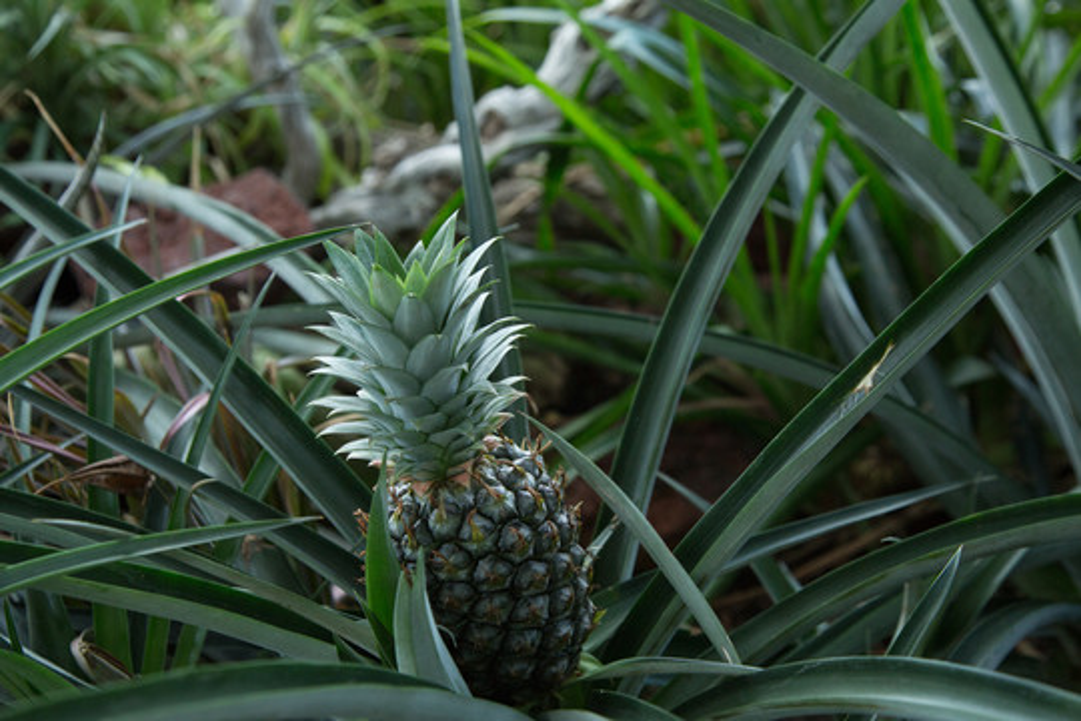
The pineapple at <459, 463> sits 79.3 centimetres from the camera.
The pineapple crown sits 75.5 centimetres from the camera.
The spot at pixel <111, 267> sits 88.7 centimetres from the camera.
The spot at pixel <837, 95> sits 90.1 centimetres from the camera.
